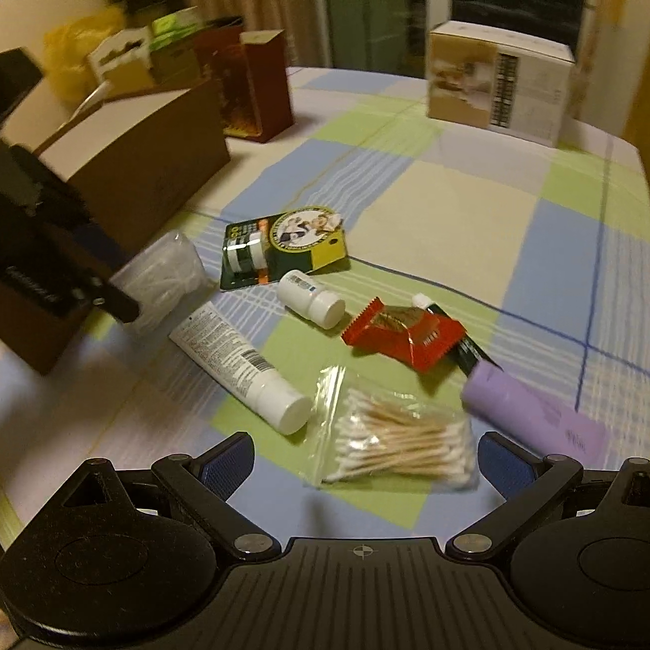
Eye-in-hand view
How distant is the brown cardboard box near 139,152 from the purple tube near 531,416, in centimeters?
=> 38.9 cm.
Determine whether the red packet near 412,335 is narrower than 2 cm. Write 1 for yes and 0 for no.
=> 0
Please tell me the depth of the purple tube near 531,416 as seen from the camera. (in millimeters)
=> 197 mm.
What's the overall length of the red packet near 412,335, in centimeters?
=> 6.4 cm.
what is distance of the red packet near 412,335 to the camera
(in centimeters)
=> 22.4 cm.
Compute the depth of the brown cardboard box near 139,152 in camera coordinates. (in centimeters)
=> 27.5 cm.
